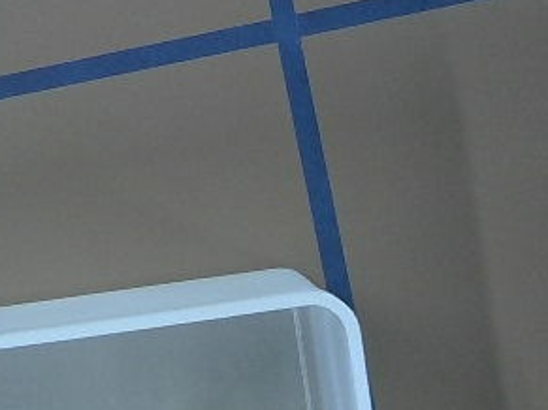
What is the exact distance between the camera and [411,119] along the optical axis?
0.374 m

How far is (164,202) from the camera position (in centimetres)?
37.5

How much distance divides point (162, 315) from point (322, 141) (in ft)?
0.405

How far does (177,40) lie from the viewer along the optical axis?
0.369 m

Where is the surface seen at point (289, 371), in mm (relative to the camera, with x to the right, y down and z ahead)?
(6, 70, 381)

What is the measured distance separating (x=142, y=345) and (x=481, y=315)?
143 millimetres

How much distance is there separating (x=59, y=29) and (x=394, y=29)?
14.3cm

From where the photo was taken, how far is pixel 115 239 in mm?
376

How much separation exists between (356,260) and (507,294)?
0.209 ft

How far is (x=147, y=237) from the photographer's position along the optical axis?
14.81 inches

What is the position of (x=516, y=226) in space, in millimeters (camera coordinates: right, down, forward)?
(101, 8, 380)

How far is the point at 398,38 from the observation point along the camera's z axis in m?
0.371

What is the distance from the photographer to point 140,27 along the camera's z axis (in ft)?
1.206

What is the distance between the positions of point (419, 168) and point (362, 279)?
2.07 inches

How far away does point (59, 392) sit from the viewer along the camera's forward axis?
38.0cm

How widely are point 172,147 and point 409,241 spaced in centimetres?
10.8

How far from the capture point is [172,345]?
1.242ft

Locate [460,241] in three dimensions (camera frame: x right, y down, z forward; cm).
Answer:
(7.7, 1.5, 38.0)
